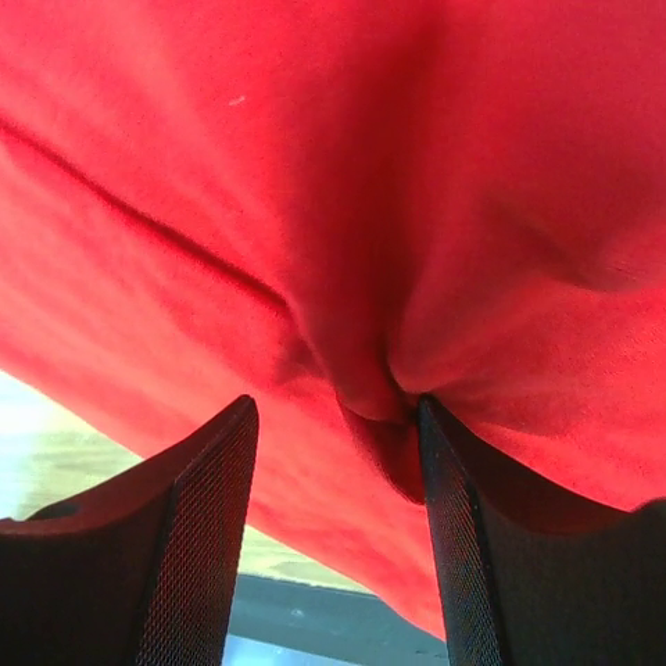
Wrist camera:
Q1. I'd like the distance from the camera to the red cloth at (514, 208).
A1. 0.100m

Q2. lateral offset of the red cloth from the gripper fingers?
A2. right: 0.035m

